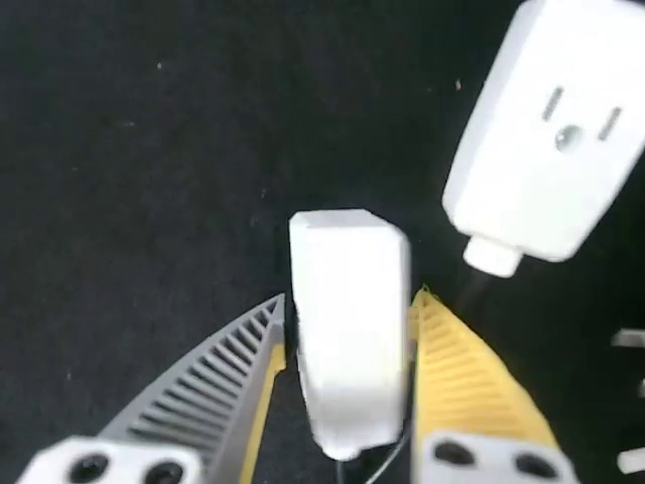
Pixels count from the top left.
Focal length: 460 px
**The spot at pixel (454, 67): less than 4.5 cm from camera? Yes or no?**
No.

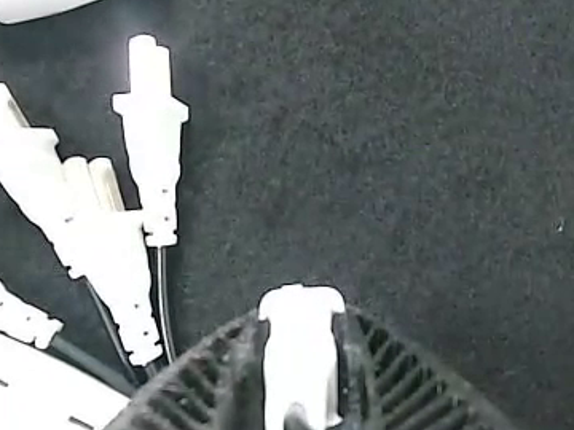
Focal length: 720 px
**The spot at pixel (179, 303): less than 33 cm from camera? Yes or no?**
Yes.

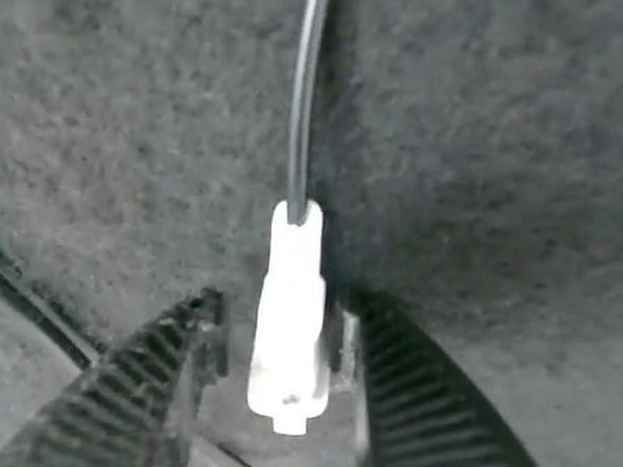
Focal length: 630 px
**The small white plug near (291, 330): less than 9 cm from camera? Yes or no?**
No.

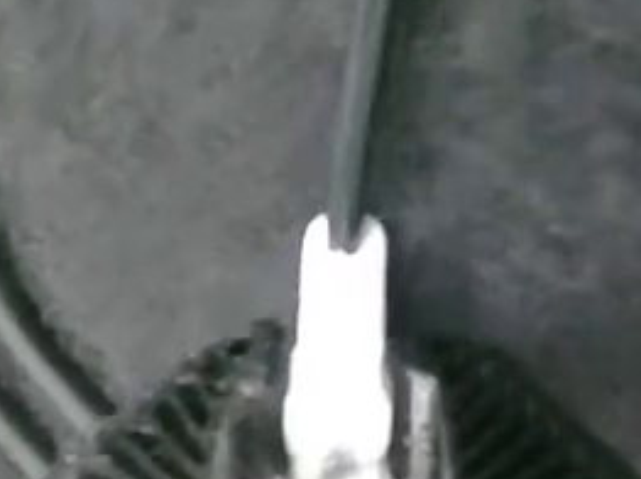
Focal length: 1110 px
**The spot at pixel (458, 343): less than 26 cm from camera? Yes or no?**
Yes.

